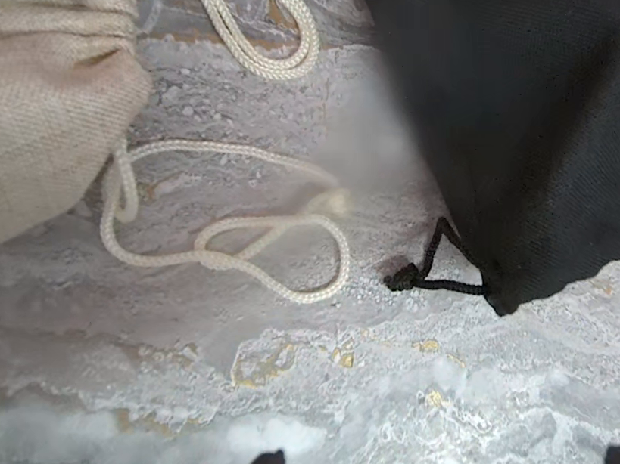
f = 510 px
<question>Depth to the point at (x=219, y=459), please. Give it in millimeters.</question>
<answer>It's roughly 193 mm from the lens.</answer>
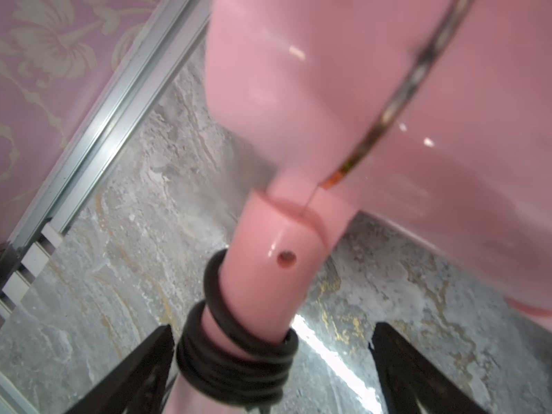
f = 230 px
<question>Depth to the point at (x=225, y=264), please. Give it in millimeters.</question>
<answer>It's roughly 80 mm from the lens.</answer>
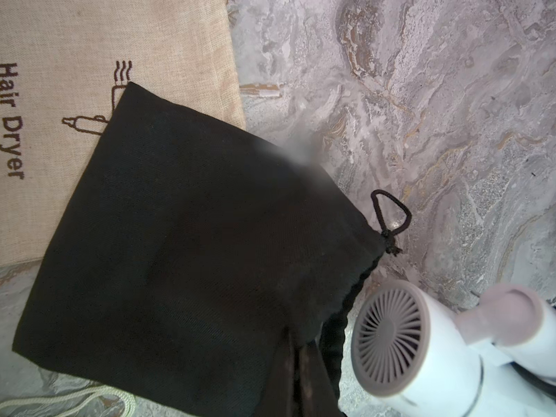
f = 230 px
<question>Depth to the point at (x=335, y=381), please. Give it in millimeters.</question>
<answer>It's roughly 132 mm from the lens.</answer>
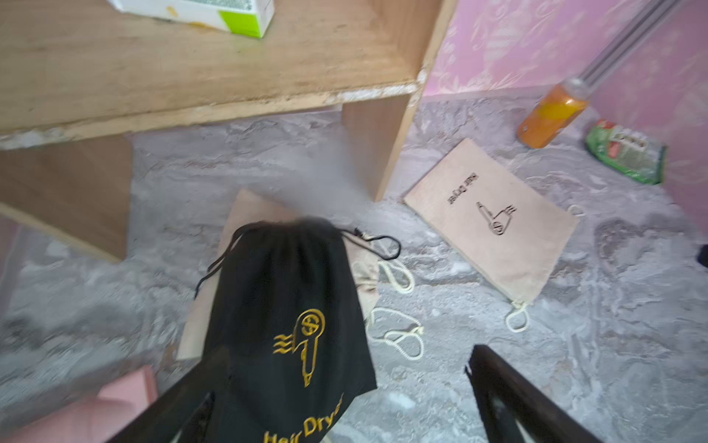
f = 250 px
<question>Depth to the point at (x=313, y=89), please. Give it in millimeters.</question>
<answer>It's roughly 215 mm from the lens.</answer>
